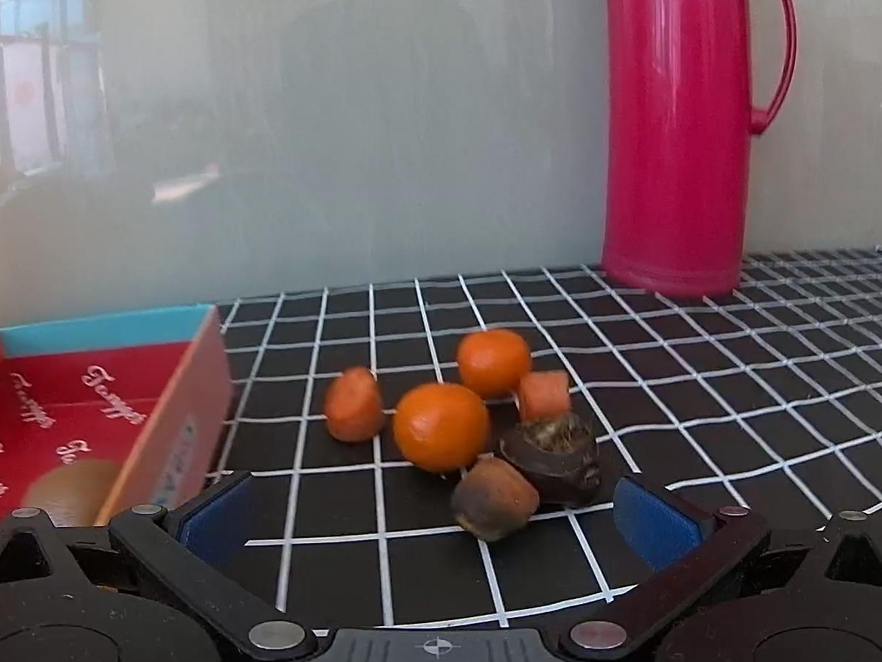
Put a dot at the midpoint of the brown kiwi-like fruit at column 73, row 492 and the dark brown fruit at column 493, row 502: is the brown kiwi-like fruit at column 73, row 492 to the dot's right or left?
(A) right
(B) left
(B)
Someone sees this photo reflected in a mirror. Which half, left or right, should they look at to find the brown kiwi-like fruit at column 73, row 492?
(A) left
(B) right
(B)
